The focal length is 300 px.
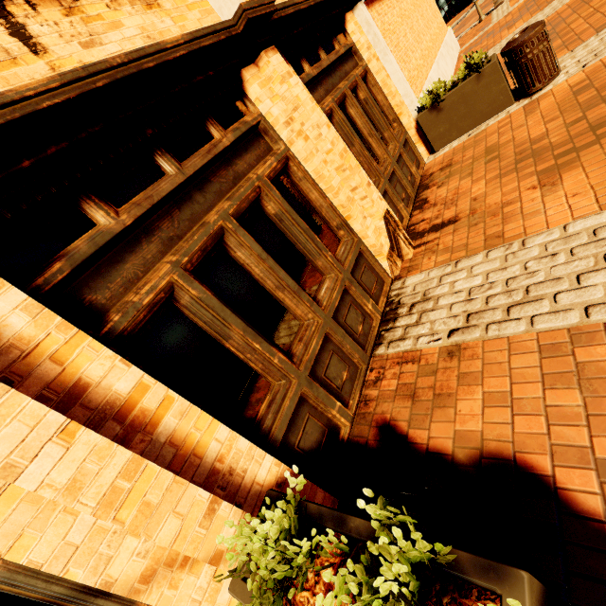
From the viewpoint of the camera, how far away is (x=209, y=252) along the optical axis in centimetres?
260

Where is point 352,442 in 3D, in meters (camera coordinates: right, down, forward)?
(0.48, 1.34, 2.91)

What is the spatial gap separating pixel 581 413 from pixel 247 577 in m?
2.23

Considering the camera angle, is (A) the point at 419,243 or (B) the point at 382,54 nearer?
(A) the point at 419,243

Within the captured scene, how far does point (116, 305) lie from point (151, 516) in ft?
4.15

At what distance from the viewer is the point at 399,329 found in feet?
11.5

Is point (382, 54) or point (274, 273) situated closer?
point (274, 273)

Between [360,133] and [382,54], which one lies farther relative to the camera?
[382,54]

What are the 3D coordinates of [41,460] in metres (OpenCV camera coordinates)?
(-1.16, 0.70, 1.35)

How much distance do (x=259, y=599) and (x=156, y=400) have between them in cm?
115

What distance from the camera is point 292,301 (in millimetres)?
3082

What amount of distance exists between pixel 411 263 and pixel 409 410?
7.46 ft

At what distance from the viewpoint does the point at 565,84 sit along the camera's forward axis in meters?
4.79

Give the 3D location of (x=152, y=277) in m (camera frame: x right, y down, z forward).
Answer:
(-1.07, -0.18, 2.17)

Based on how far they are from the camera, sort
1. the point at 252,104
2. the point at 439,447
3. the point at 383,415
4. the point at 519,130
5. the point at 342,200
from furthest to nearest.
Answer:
the point at 519,130, the point at 342,200, the point at 252,104, the point at 383,415, the point at 439,447

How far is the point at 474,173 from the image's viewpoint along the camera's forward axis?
4820mm

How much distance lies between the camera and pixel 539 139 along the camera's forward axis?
4.26m

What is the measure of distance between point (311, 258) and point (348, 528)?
2611 mm

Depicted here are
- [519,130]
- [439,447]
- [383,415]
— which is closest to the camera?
[439,447]

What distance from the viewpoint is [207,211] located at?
269 cm

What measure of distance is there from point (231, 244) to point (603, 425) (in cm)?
291

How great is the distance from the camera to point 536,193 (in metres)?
3.53

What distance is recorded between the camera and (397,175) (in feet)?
18.6
